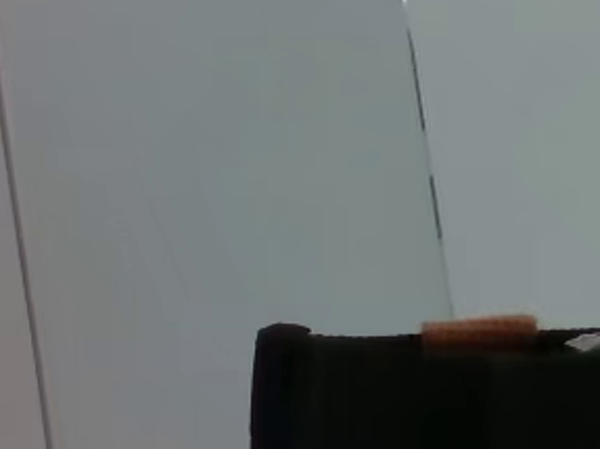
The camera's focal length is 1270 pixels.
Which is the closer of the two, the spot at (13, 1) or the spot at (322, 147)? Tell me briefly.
That would be the spot at (13, 1).
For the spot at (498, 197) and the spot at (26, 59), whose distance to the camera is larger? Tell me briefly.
Farther: the spot at (498, 197)
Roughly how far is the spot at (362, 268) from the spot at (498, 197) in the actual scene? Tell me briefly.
125 mm
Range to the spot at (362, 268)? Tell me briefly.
Around 755 mm.
